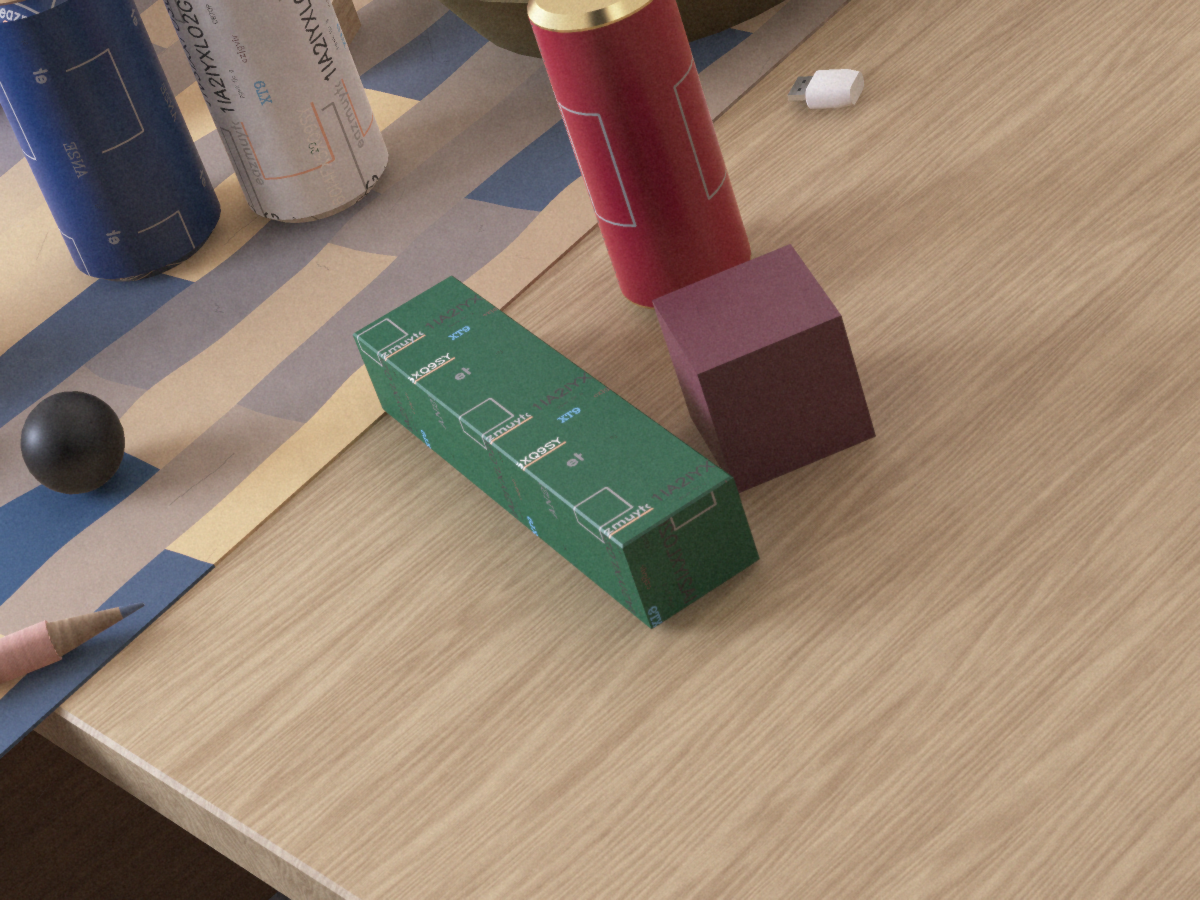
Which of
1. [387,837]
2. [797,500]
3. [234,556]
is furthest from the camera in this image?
[234,556]

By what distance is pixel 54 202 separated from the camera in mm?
1269

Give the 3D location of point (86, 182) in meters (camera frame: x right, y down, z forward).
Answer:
(-0.214, -0.111, 1.252)

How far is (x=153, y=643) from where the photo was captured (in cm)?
108.3

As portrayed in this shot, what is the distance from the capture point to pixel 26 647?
1.08 m

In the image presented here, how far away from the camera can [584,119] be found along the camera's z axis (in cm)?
110.6

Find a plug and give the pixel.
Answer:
[828,89]

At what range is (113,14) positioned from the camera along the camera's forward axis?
4.019 feet

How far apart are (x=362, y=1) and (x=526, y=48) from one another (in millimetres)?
133

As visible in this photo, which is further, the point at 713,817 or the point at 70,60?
the point at 70,60

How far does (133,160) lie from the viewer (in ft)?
4.10

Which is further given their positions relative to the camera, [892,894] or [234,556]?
[234,556]

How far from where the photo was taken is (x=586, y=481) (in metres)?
1.02

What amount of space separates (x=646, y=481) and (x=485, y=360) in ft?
0.36

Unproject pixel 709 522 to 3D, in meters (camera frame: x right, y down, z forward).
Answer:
(0.036, 0.024, 1.001)

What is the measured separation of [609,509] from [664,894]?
0.15 meters

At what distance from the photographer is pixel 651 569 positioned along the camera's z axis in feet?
3.27

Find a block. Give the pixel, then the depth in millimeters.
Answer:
(765, 367), 1031 millimeters

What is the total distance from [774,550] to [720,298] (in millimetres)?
95
